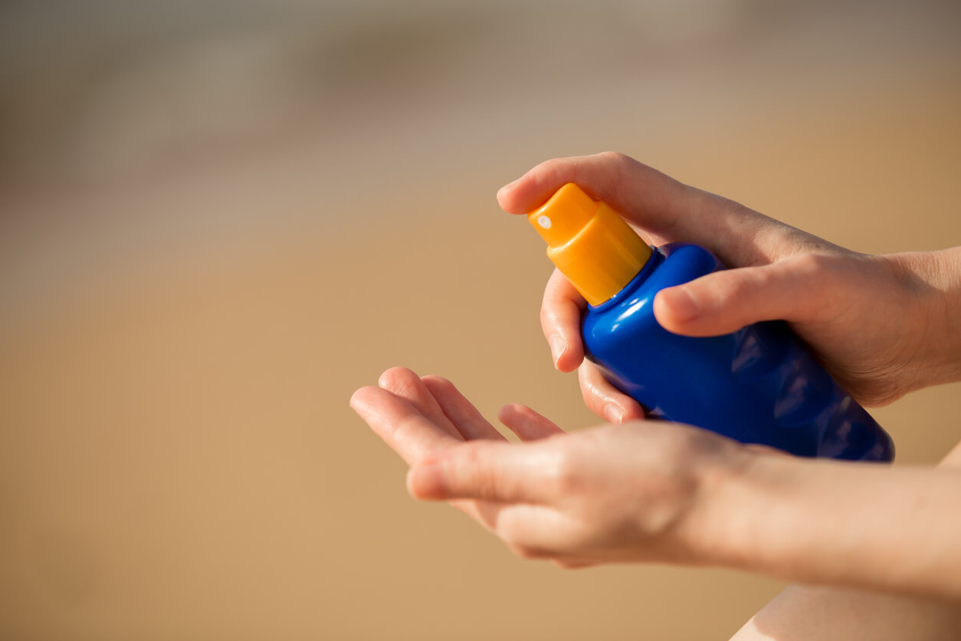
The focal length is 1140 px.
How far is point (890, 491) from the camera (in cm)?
35.2
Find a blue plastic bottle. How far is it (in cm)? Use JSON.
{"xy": [687, 365], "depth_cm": 42.8}
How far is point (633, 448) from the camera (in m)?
0.367
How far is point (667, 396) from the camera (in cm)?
43.8
